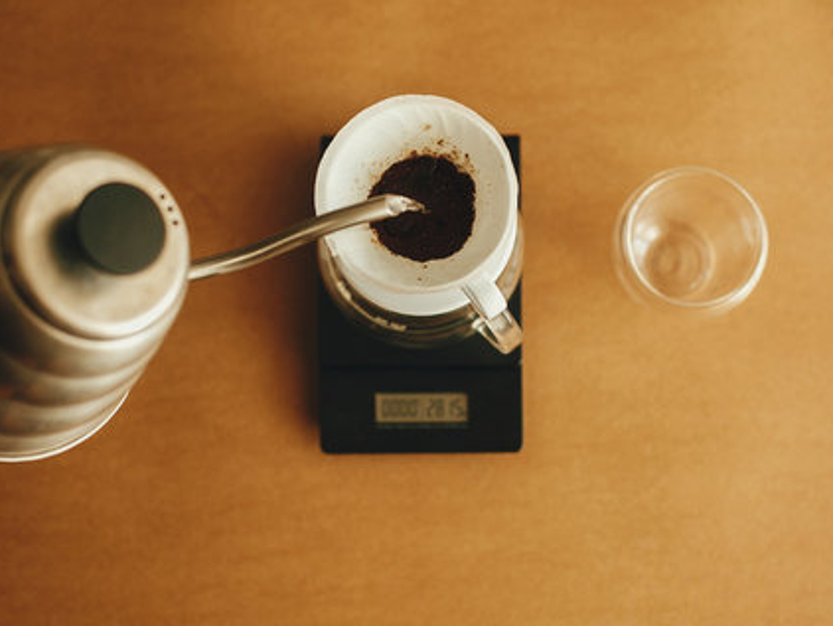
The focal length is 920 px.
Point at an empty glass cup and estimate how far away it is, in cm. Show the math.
Pixel: (691, 241)
Opposite edges: (616, 235), (766, 247)
Apparent span = √((766 - 616)² + (247 - 235)²) = 150 px
Physical span ≈ 9.5 cm
Depth = focal length × physical span / apparent span = 920 × 9.5 / 150 = 58.3 cm
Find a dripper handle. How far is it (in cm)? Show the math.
Pixel: (494, 314)
Opposite edges: (474, 279), (512, 350)
Apparent span = √((512 - 474)² + (350 - 279)²) = 81 px
Physical span ≈ 4.1 cm
Depth = focal length × physical span / apparent span = 920 × 4.1 / 81 = 46.6 cm
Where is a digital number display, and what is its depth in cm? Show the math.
Pixel: (421, 409)
Opposite edges: (376, 409), (466, 409)
Apparent span = 466 - 376 = 90 px
Physical span ≈ 5.4 cm
Depth = focal length × physical span / apparent span = 920 × 5.4 / 90 = 55.2 cm
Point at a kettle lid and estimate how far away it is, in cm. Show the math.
Pixel: (97, 245)
Opposite edges: (34, 170), (158, 318)
Apparent span = √((158 - 34)² + (318 - 170)²) = 193 px
Physical span ≈ 7.3 cm
Depth = focal length × physical span / apparent span = 920 × 7.3 / 193 = 34.8 cm
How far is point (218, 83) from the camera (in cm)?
57.8
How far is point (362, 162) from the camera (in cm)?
50.7
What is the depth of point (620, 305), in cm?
57.2
